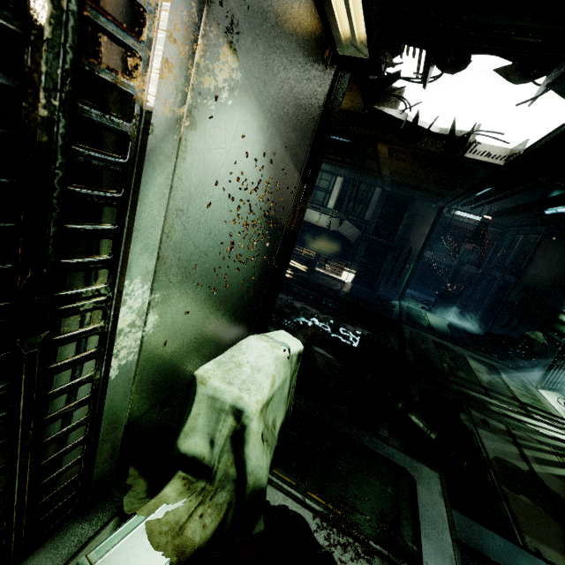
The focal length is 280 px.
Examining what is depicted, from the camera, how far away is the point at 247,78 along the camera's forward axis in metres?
1.45

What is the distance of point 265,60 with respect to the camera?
1523mm

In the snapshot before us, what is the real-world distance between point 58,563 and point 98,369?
995mm

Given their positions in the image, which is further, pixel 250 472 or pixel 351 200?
pixel 351 200

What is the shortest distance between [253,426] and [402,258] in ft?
40.2

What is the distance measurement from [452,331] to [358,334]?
3.93m

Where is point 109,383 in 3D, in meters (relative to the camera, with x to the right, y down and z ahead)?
(-0.83, 0.48, 1.35)

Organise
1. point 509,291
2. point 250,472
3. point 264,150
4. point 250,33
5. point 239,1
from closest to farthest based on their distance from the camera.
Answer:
point 239,1 < point 250,33 < point 250,472 < point 264,150 < point 509,291

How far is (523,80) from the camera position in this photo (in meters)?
2.59

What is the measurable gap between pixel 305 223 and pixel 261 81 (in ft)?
40.5

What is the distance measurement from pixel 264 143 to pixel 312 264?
12126 mm

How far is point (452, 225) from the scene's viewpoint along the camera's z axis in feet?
48.0

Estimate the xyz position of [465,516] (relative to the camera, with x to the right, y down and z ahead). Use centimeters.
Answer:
(201, 258, 311)

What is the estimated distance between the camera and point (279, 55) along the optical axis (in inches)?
63.7

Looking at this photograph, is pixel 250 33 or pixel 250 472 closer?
pixel 250 33

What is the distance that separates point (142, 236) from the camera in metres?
1.20

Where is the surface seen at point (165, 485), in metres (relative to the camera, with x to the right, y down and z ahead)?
(-0.68, 1.19, 1.65)

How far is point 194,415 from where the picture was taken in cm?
163

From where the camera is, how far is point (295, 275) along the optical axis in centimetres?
1141

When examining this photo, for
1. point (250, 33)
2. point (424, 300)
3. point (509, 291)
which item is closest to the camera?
point (250, 33)

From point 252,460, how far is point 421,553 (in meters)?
1.49

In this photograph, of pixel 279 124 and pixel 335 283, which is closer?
pixel 279 124

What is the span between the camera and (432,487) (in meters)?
2.50
